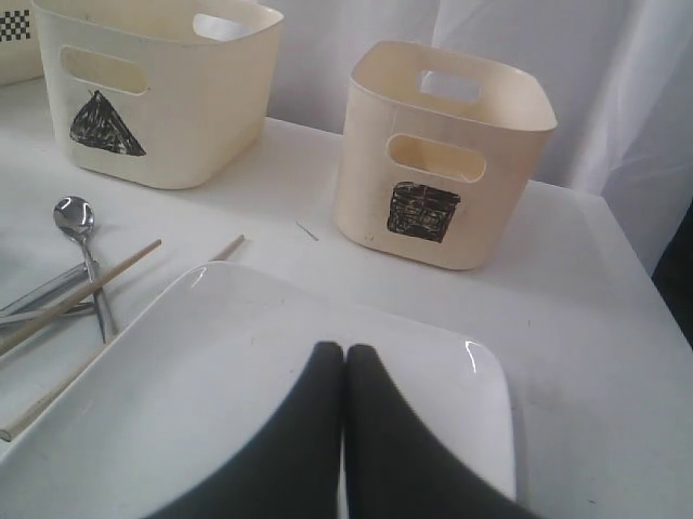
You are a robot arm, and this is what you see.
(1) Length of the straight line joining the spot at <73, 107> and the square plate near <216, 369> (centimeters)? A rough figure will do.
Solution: Looks like 30 cm.
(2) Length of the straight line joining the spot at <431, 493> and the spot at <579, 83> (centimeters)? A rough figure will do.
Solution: Looks like 78 cm.
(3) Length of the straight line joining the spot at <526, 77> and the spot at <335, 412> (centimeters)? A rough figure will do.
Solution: Looks like 55 cm.
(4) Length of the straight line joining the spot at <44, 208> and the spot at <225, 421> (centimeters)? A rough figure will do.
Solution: Looks like 28 cm.
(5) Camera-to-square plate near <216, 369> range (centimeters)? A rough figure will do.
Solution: Somewhere near 34 cm.
